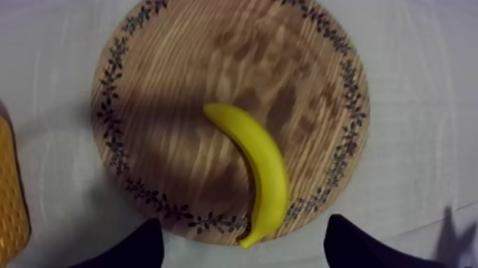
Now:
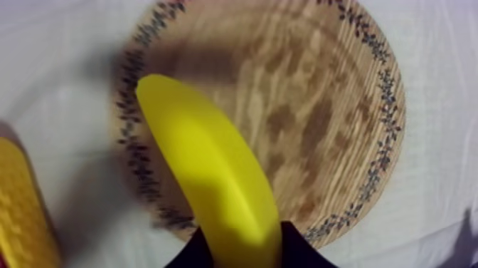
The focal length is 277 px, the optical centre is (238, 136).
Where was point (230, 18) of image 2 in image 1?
[205, 15]
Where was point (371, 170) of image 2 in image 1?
[337, 155]
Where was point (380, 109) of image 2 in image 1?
[343, 96]
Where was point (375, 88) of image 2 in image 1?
[338, 76]
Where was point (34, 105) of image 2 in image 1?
[25, 84]
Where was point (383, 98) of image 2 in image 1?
[345, 86]
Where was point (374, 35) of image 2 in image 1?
[335, 30]
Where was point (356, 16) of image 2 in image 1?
[318, 15]
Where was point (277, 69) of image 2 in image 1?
[244, 57]
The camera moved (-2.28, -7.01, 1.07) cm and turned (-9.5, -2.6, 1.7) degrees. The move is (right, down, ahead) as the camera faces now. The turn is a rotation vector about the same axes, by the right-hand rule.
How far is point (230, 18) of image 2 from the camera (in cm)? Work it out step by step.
Same point in image 1: (205, 15)
Lens distortion: too large to triangulate
Depth by eye ≈ 26.7 cm
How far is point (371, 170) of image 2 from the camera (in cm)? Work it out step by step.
Same point in image 1: (337, 155)
Lens distortion: too large to triangulate
Depth by eye ≈ 28.1 cm
